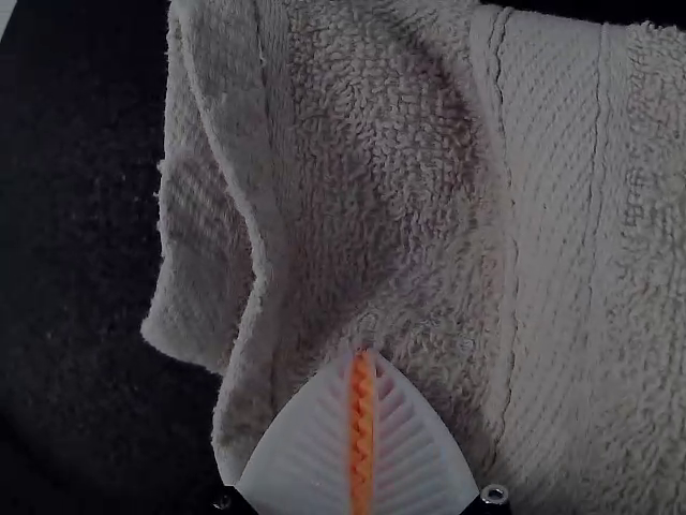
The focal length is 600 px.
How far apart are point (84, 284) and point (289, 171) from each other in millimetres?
127

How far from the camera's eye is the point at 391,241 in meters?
0.14

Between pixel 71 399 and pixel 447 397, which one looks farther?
pixel 71 399

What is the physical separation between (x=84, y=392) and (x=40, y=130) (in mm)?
140

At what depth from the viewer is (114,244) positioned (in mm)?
212

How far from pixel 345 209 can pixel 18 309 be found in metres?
0.21

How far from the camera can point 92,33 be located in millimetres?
241

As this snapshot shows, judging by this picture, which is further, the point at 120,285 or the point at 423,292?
the point at 120,285

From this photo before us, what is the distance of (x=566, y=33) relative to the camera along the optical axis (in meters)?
0.12

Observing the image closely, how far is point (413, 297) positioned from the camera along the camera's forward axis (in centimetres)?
13.9

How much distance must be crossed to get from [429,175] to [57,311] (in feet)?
0.61

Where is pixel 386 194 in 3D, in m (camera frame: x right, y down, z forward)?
(0.008, -0.017, 0.140)

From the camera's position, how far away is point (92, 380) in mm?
217

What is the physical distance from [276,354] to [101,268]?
106mm

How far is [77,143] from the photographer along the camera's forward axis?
23.6 cm

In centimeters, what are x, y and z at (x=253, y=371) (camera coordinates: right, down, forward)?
(-2.5, 2.6, 14.8)

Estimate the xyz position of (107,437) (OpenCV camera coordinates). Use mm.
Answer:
(-97, 68, 210)

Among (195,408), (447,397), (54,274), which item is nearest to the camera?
(447,397)

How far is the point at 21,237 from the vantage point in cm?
26.3

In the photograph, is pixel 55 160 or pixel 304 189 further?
pixel 55 160

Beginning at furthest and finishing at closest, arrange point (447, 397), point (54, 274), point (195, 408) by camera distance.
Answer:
point (54, 274) > point (195, 408) > point (447, 397)

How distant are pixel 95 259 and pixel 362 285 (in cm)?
12.9

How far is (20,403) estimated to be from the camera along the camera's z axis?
0.26 meters
